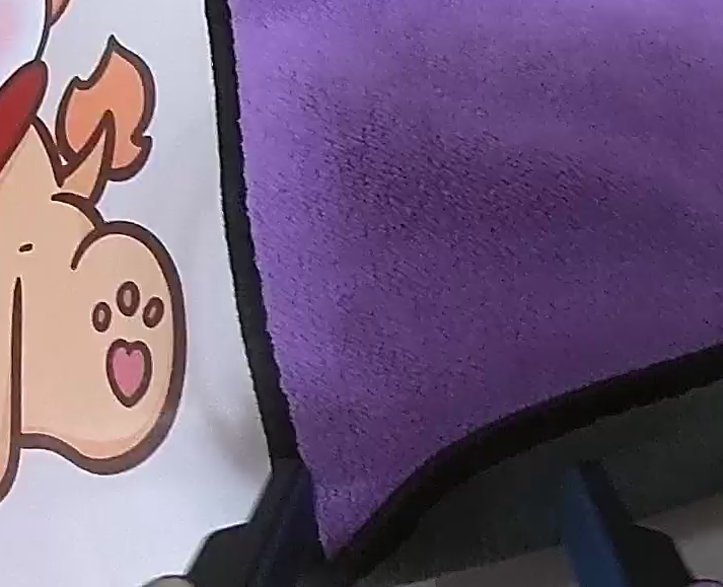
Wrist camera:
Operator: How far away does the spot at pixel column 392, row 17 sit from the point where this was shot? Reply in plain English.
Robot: From the viewpoint of this photo, the spot at pixel column 392, row 17 is 16.3 cm away.
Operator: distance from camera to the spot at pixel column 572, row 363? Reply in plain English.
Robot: The distance from the camera to the spot at pixel column 572, row 363 is 14.3 cm.
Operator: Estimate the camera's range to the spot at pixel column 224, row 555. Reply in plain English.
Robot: Seen from the camera, the spot at pixel column 224, row 555 lies at a depth of 8.9 cm.
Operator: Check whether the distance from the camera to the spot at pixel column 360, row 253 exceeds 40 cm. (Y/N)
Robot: N
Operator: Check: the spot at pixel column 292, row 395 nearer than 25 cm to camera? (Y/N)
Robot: Y
